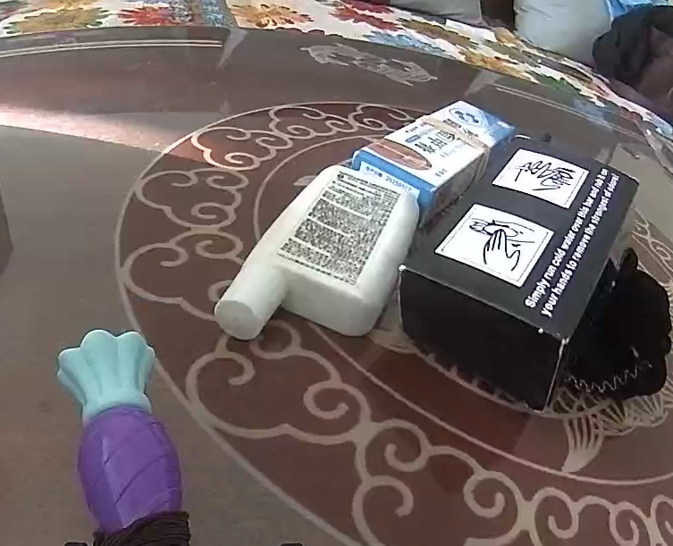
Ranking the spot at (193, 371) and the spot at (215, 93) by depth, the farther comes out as the spot at (215, 93).
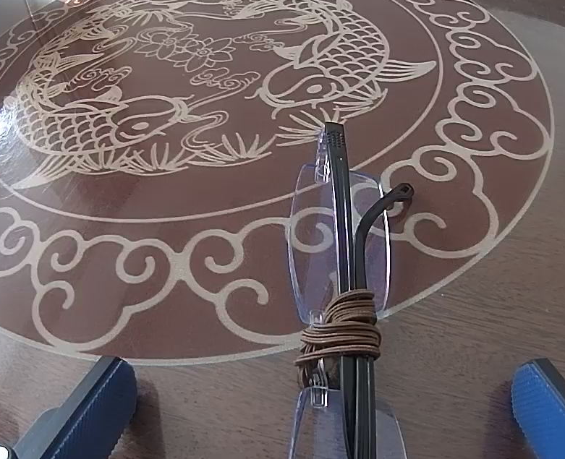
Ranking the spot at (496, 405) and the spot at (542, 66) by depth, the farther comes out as the spot at (542, 66).
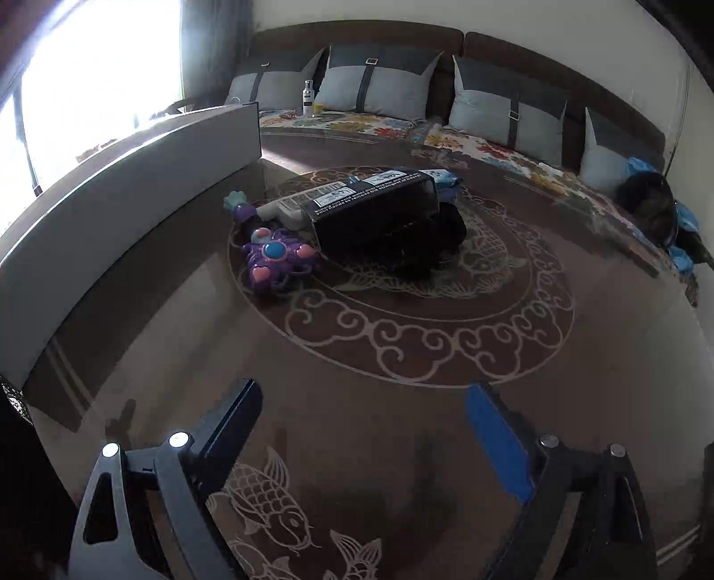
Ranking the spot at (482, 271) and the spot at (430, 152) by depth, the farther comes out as the spot at (430, 152).
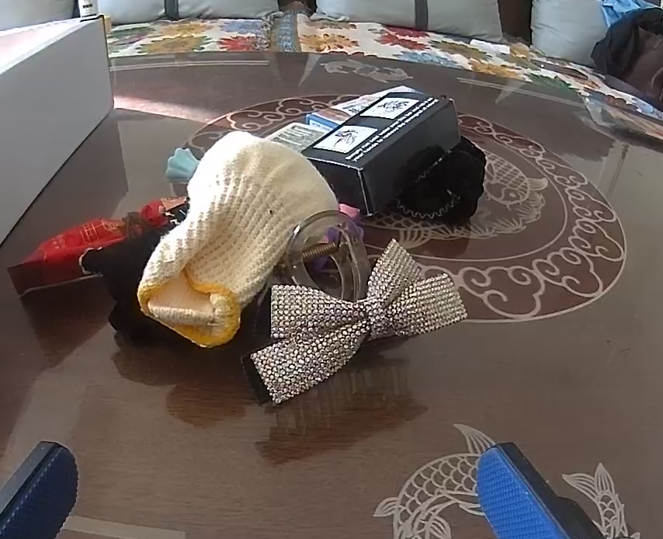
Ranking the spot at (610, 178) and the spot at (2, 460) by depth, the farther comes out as the spot at (610, 178).
